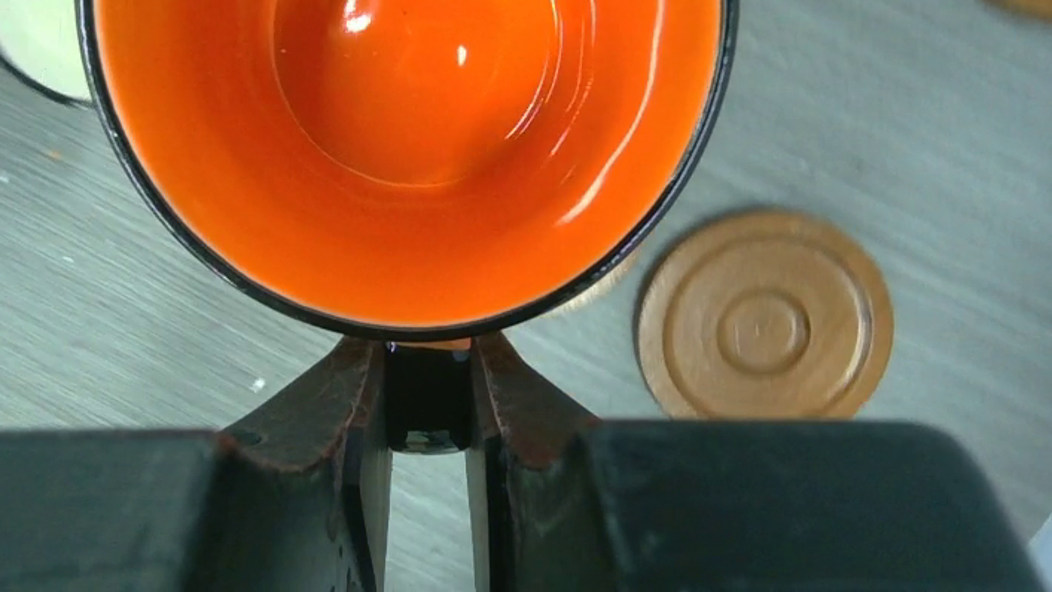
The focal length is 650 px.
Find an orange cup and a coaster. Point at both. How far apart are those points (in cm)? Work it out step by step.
Orange cup: at (409, 60), depth ≈ 15.2 cm
Coaster: at (764, 332), depth ≈ 28.5 cm
Difference in the image plane ≈ 17.2 cm
Depth difference = 28.5 - 15.2 = 13.3 cm
Straight-line distance = sqrt(difference in the image plane^2 + depth difference^2) = sqrt(17.2^2 + 13.3^2) = 21.7 cm
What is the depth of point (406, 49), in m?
0.152
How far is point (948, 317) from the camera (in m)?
0.285
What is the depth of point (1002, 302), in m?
0.282
